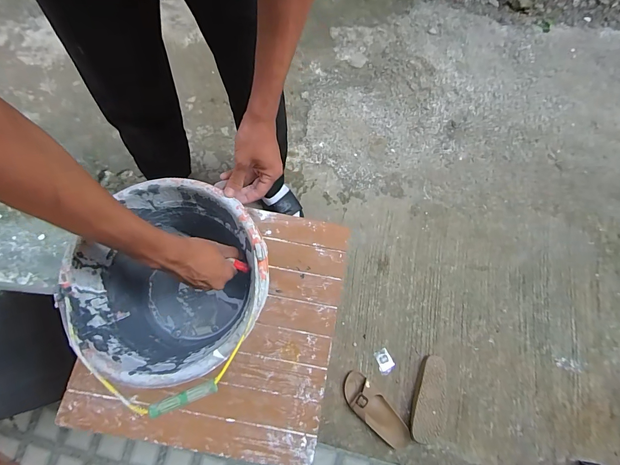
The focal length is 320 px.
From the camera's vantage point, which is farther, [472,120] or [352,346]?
[472,120]

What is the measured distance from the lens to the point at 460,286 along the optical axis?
1.12 metres

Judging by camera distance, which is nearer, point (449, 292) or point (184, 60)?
point (449, 292)

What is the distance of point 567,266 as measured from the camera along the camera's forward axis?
1171 mm

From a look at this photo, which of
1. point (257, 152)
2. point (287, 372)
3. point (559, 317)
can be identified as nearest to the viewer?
point (257, 152)

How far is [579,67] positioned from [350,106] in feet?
3.26

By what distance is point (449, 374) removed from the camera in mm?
1037

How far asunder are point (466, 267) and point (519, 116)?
679 millimetres

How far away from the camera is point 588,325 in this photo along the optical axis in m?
1.12

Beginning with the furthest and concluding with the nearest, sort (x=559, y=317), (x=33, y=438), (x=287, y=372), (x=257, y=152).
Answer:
(x=559, y=317) > (x=33, y=438) > (x=287, y=372) > (x=257, y=152)

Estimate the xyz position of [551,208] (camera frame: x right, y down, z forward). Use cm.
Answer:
(93.2, -9.3, 124.2)

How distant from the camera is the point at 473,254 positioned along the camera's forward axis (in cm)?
115.2

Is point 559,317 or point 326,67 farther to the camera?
point 326,67

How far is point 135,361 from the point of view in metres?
0.45

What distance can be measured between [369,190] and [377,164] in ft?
0.36

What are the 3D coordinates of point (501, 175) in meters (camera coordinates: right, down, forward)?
(0.738, -0.222, 1.240)

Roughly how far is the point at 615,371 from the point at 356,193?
1052mm

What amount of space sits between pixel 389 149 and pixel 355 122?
17.2 centimetres

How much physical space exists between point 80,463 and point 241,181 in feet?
3.45

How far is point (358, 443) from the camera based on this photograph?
0.97m

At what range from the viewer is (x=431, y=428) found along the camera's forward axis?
3.084 ft

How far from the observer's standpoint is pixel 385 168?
122.3cm

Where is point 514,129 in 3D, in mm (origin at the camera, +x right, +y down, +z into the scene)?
(822, -414, 1288)
